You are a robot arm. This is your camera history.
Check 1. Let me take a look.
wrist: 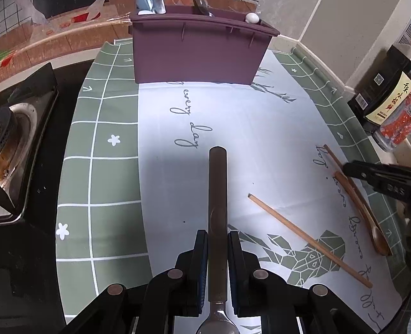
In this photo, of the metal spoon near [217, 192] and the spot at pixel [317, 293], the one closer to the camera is the spot at pixel [317, 293].
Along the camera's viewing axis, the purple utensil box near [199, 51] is 229 millimetres out.
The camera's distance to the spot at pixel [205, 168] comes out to 196 millimetres.
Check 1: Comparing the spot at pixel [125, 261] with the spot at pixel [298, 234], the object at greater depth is the spot at pixel [298, 234].
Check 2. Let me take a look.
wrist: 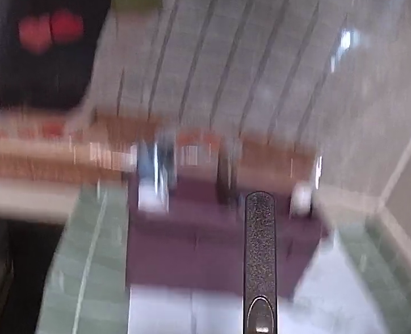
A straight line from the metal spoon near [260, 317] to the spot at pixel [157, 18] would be 377 millimetres long.
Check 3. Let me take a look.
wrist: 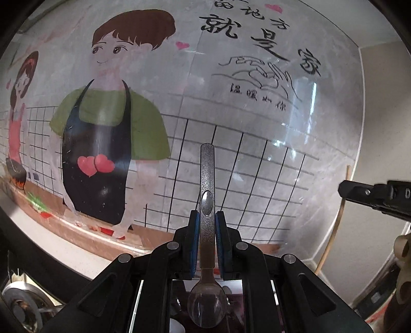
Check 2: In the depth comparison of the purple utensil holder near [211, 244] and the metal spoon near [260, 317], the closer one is the metal spoon.
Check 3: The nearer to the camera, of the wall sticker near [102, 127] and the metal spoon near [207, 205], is the metal spoon.
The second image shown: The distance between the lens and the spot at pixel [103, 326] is 283 millimetres.
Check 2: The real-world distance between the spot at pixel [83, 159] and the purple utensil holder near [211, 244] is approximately 240 millimetres.
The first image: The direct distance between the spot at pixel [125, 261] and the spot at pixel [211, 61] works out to 258 millimetres.
